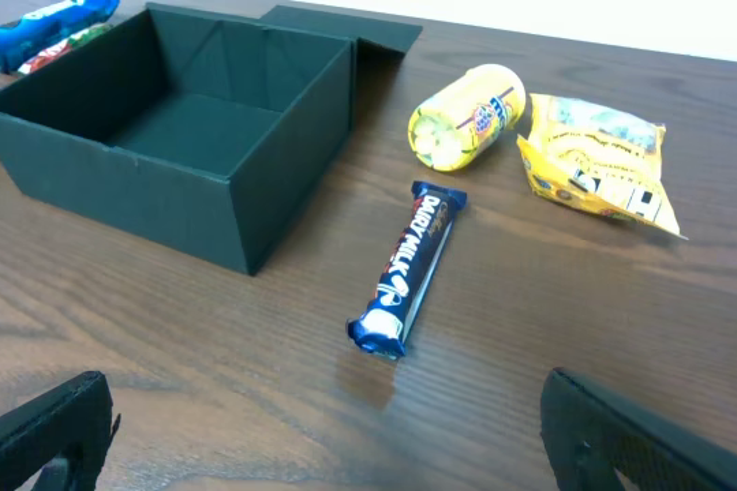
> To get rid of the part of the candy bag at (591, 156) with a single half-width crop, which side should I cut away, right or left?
right
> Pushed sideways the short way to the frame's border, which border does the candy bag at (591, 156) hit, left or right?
right
